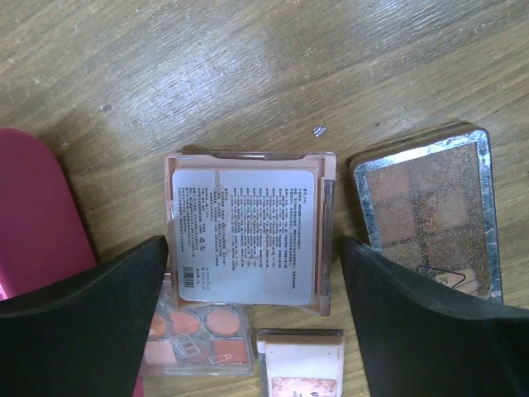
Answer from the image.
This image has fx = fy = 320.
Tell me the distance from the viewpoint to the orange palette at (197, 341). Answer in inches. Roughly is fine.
About 7 in

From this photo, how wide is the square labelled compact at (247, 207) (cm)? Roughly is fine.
About 7 cm

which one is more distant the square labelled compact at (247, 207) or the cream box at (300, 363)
The cream box

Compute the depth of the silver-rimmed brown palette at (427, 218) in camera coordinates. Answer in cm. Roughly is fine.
About 14 cm

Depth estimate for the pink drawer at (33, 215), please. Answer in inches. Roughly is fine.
About 5 in

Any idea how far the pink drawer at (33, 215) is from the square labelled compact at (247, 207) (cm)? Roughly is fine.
About 8 cm

